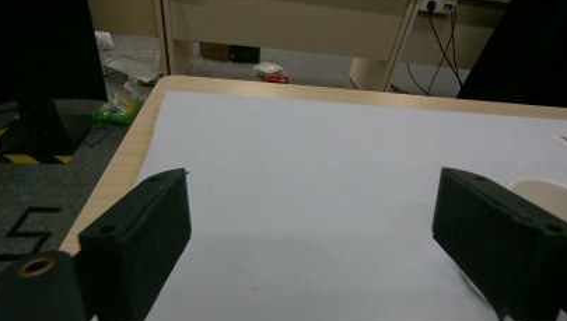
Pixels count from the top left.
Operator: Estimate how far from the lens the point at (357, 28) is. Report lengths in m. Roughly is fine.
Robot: 1.52
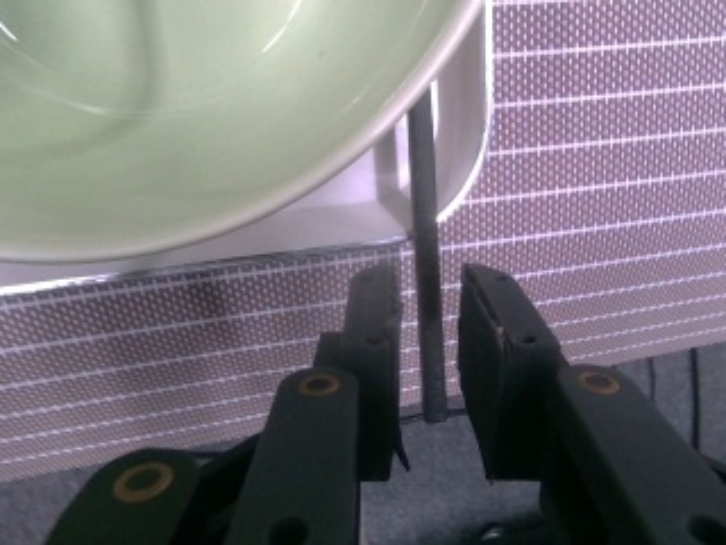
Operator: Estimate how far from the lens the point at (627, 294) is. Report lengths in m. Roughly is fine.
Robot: 0.17
